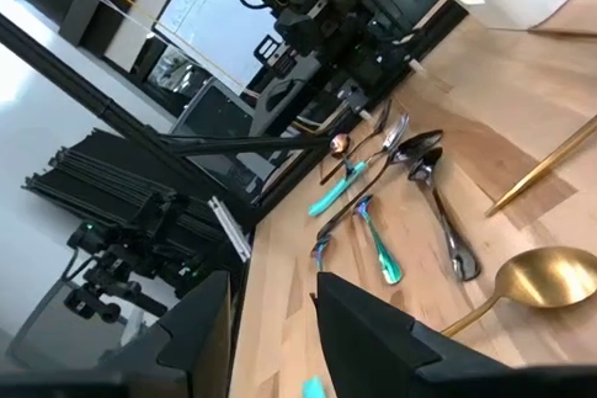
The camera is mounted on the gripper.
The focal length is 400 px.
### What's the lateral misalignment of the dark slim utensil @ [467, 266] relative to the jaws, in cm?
16.4 cm right.

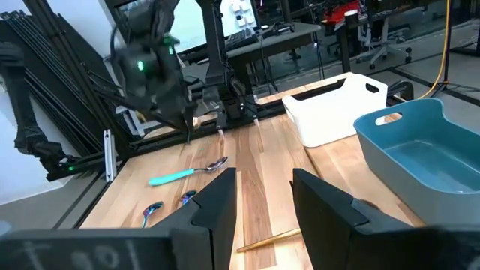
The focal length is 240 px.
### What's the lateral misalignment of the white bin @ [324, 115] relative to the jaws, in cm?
14.5 cm right.

